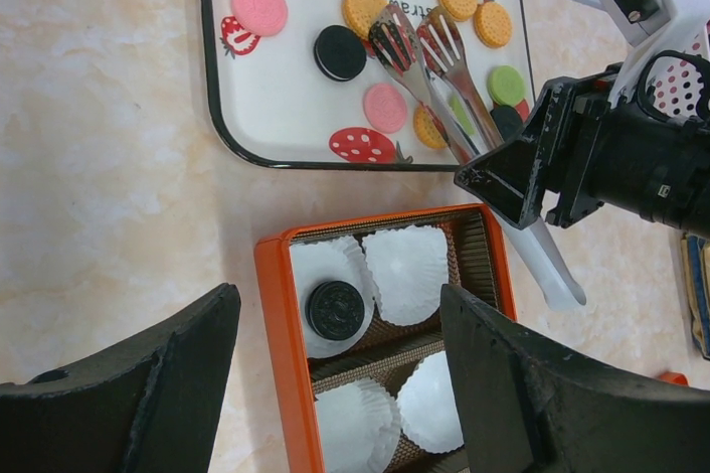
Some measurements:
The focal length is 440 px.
**Question:** Should a centred tool travel towards or away from the left side of the frame to grab the orange cookie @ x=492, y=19? Return JSON.
**Answer:** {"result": "away from"}

**Question:** Swinging the camera left or right: which one points it more away from the orange cookie? Return JSON.
**Answer:** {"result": "left"}

